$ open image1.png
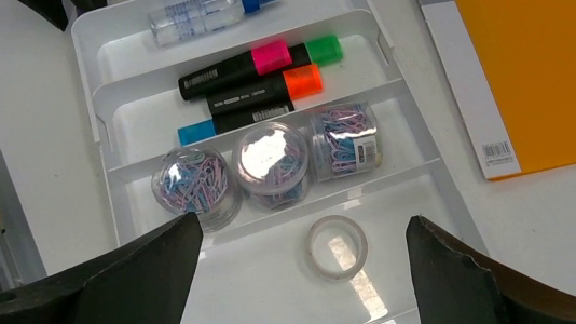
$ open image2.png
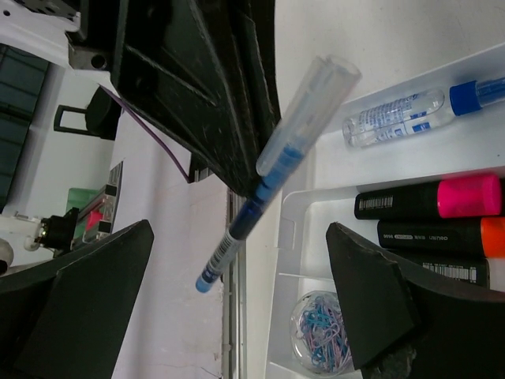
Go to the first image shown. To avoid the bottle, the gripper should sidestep right.
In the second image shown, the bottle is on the right.
